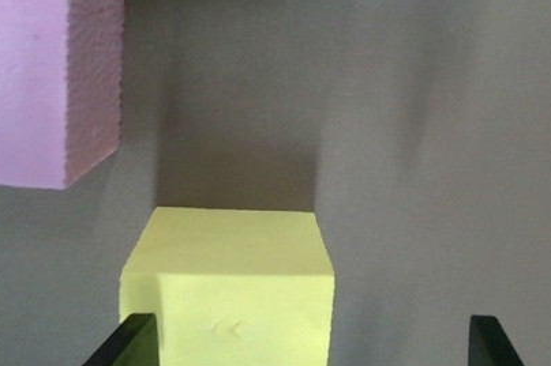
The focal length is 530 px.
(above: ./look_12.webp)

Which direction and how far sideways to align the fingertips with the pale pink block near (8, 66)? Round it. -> left: 8 cm
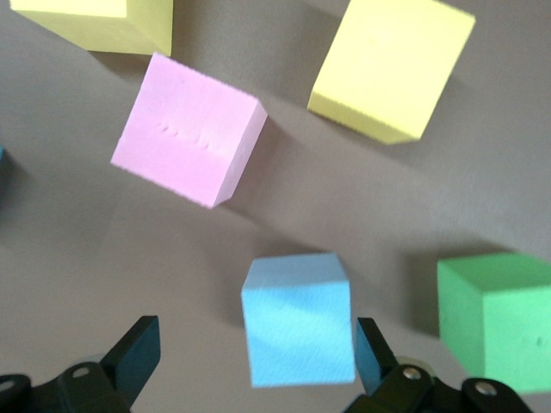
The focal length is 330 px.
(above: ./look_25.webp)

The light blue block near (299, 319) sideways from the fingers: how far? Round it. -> right: 2 cm
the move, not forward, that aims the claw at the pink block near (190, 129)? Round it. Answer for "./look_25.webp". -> left: 4 cm / up: 10 cm
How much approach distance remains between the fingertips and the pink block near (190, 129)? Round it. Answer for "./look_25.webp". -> 2 cm
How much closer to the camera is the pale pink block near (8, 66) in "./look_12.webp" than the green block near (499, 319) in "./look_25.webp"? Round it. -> 5 cm
